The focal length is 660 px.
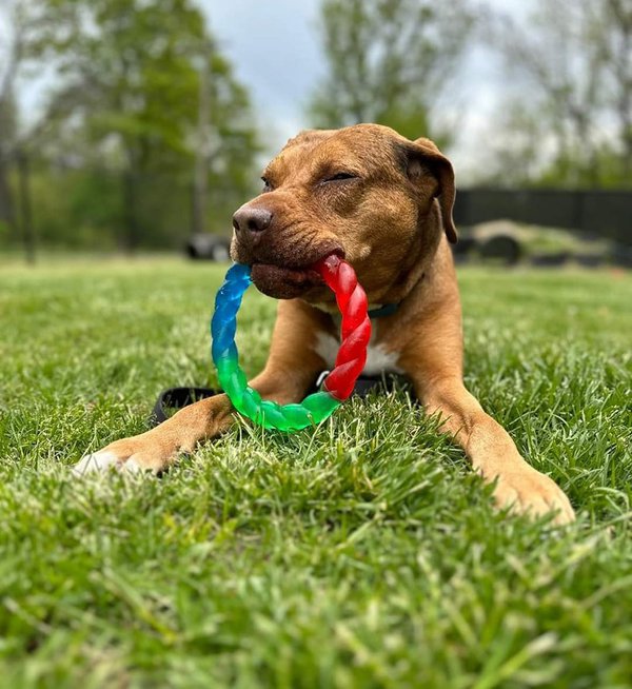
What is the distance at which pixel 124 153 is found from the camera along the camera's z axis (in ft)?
117

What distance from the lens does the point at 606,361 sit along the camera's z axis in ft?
12.5

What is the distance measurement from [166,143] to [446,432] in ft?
116

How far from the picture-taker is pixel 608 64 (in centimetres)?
2691

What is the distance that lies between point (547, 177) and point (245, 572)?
1533 inches

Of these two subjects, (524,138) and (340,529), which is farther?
(524,138)

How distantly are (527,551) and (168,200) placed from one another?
82.5 ft

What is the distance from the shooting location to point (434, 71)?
29.6 metres

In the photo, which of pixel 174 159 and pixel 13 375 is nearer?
pixel 13 375

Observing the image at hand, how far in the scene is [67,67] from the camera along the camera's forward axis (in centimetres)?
3067

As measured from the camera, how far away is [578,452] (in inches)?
94.5

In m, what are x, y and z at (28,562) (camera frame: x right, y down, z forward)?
(-0.69, 0.52, 1.59)

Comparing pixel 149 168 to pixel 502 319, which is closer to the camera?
pixel 502 319

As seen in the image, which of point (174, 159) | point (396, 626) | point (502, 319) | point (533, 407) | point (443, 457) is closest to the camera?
point (396, 626)

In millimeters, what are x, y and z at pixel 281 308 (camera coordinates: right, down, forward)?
(-193, -205, 3719)

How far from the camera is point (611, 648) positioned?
133 cm

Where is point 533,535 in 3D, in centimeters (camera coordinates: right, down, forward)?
(57, 50, 173)

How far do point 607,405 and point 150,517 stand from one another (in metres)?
2.14

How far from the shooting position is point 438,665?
1288 millimetres

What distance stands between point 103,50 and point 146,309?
3039 centimetres

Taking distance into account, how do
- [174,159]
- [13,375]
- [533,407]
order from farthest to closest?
[174,159] > [13,375] > [533,407]

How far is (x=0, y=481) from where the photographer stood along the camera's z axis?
200 centimetres

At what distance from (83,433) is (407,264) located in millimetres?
1750
